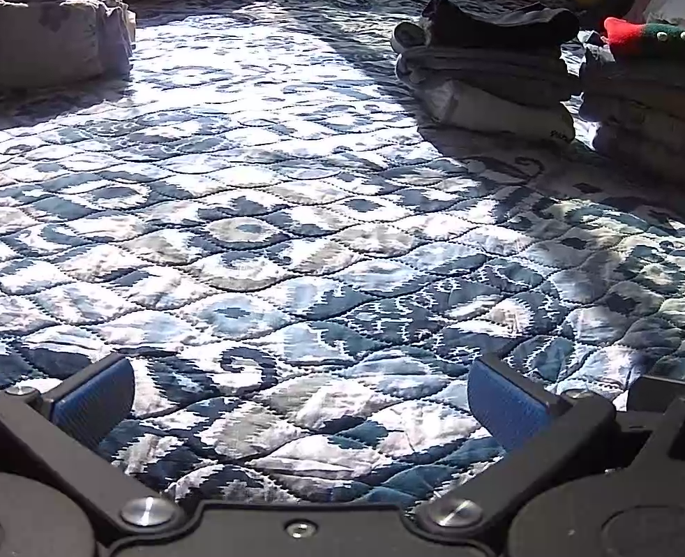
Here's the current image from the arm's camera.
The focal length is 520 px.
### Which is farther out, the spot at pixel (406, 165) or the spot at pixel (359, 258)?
the spot at pixel (406, 165)

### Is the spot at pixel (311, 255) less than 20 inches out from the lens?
yes

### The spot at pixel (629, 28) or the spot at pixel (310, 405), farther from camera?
the spot at pixel (629, 28)

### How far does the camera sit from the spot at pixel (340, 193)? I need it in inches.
19.7 inches

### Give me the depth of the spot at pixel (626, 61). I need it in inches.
22.8 inches

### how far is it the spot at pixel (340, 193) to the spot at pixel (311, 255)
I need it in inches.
4.0 inches

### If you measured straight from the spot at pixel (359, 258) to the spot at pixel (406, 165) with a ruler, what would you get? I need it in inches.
7.1 inches

